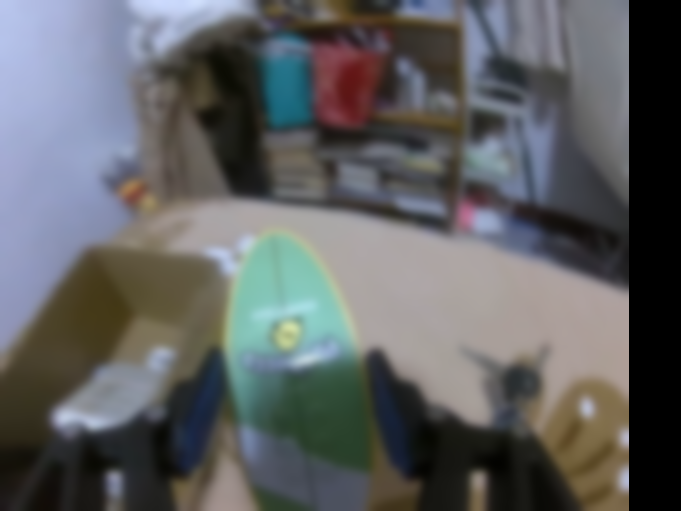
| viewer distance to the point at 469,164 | 79.8 cm |
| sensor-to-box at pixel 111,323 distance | 24.2 cm |
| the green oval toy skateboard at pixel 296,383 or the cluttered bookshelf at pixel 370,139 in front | The green oval toy skateboard |
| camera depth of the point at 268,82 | 81.5 cm |
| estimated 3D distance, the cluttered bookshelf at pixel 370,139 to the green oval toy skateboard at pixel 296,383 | 100.6 cm |
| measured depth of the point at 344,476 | 8.3 cm |
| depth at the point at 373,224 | 40.4 cm |
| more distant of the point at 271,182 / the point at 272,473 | The point at 271,182 |
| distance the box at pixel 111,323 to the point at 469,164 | 93.7 cm |
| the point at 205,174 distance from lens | 104.2 cm |
